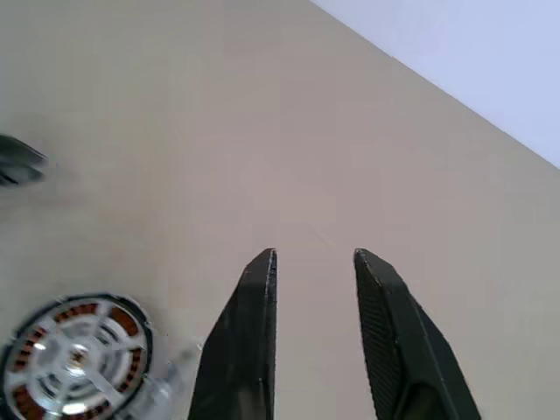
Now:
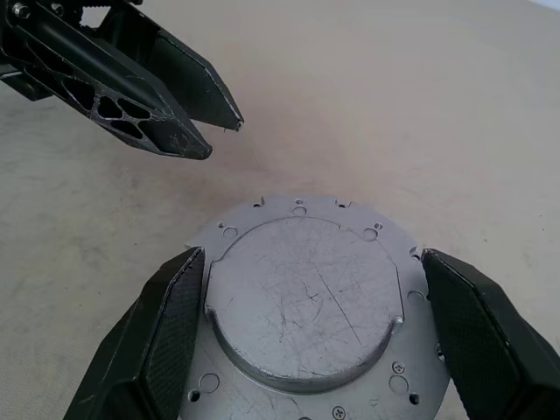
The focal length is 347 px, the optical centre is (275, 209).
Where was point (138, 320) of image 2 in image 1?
on the gripper
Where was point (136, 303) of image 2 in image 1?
on the gripper
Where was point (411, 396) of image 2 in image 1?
out of view
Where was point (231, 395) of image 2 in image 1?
out of view
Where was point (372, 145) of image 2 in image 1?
[130, 243]
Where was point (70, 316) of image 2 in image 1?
out of view
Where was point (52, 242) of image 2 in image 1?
out of view
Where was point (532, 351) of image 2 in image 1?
on the gripper
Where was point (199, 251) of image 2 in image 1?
on the gripper
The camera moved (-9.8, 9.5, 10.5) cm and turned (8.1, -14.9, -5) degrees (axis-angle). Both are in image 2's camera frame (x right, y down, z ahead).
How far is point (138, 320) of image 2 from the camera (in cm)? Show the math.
Match in image 1: it moves with the camera, so can't triangulate
Depth ≈ 6.8 cm
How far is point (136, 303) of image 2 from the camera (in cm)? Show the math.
Match in image 1: it moves with the camera, so can't triangulate
Depth ≈ 7.2 cm
